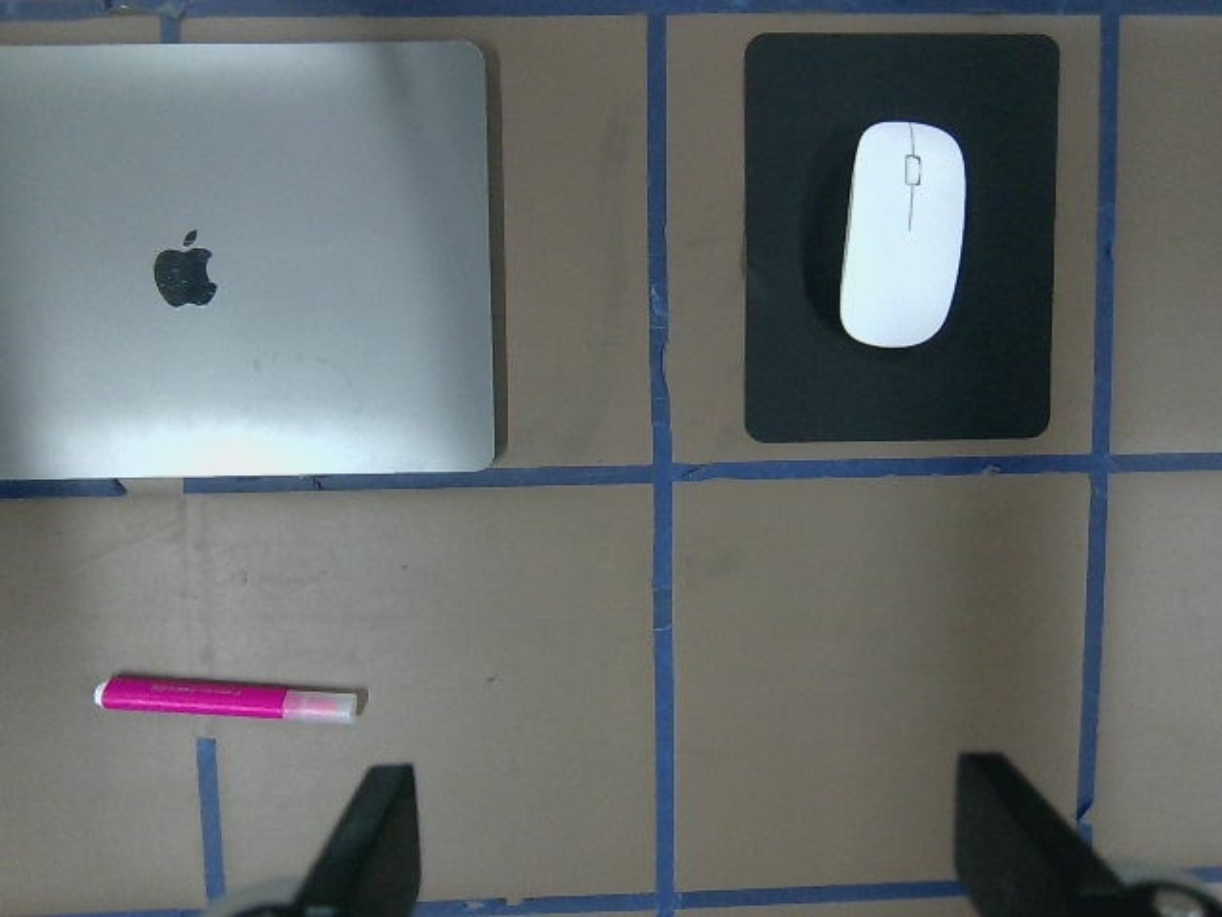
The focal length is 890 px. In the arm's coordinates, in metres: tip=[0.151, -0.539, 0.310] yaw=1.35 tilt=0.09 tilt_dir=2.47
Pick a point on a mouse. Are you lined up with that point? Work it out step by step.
Mouse: pixel (909, 182)
Spot straight below the gripper: (616, 549)
Offset right in the picture ≈ 0.149 m
Offset up in the picture ≈ 0.182 m
Picture right, in the arm's axes = (cos(yaw), sin(yaw)) = (cos(1.35), sin(1.35)) = (0.219, 0.976)
Picture up, in the arm's axes = (-sin(yaw), cos(yaw)) = (-0.976, 0.219)
Move = offset right × picture right + offset up × picture up = 0.149 × (0.219, 0.976) + 0.182 × (-0.976, 0.219) = (-0.145, 0.185) m
New position = tip + move = (0.151, -0.539) + (-0.145, 0.185) = (0.006, -0.354) m
Distance to move = √((-0.145)² + 0.185²) = 0.235 m
Lined up (within 0.02 m)? 0.235 ≥ 0.02, so no
